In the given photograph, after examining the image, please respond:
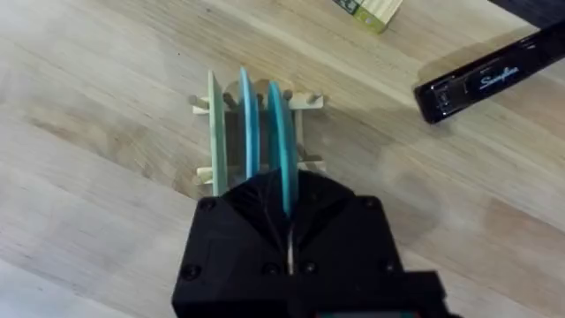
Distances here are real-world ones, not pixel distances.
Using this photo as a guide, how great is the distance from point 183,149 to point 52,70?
0.147 metres

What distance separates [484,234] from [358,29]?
0.255 meters

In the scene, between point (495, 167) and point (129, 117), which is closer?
point (129, 117)

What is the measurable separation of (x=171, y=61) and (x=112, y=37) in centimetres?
6.1

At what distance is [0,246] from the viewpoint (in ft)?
1.054

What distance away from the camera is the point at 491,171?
344 mm

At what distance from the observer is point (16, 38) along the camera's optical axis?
0.312m

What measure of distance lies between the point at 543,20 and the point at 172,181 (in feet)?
1.372

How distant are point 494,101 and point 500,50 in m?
0.051

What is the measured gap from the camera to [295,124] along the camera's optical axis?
0.325m

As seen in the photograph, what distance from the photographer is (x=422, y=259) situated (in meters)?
0.345

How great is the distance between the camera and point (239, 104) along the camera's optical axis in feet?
1.036

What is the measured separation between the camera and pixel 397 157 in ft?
1.107

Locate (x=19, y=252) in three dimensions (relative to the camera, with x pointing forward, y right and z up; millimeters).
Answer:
(322, -266, -98)

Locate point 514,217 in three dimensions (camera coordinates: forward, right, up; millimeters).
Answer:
(348, 246, -68)

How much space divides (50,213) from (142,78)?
6.43 inches

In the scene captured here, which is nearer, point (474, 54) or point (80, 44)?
point (80, 44)

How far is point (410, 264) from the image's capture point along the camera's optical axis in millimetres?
345

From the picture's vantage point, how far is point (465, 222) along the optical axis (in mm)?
345

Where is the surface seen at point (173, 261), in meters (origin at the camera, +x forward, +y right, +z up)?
(0.331, -0.116, -0.110)
